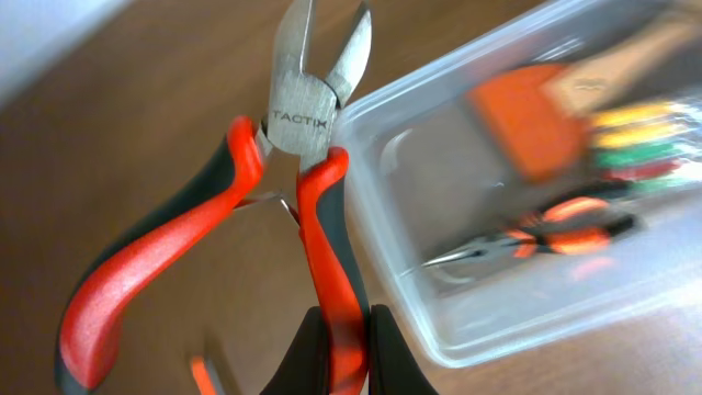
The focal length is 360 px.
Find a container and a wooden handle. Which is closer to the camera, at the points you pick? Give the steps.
Container: pixel (437, 188), depth ≈ 32.0 cm
Wooden handle: pixel (596, 80), depth ≈ 28.1 cm
Comparison: 28.1 < 32.0
Answer: wooden handle
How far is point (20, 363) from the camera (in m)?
0.41
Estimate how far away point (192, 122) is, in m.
0.36
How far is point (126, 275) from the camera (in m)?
0.08
